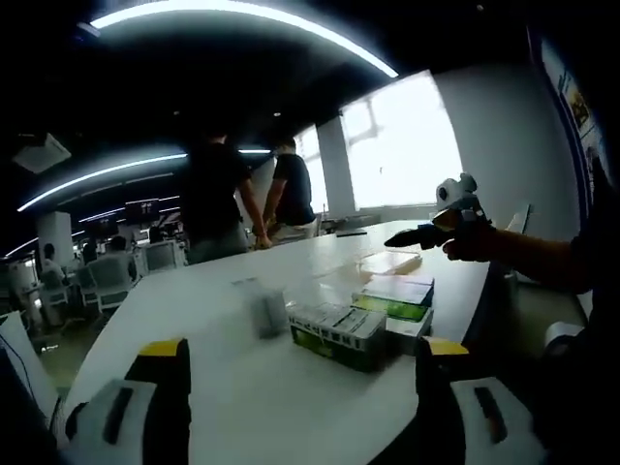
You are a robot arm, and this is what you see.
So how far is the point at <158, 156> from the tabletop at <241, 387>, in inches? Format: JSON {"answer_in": 179.0}
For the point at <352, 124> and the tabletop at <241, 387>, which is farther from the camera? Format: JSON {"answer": "point at <352, 124>"}
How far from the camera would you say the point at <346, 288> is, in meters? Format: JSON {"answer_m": 0.458}
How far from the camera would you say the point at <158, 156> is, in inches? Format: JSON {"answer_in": 120.2}
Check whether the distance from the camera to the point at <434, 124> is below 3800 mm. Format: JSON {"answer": true}
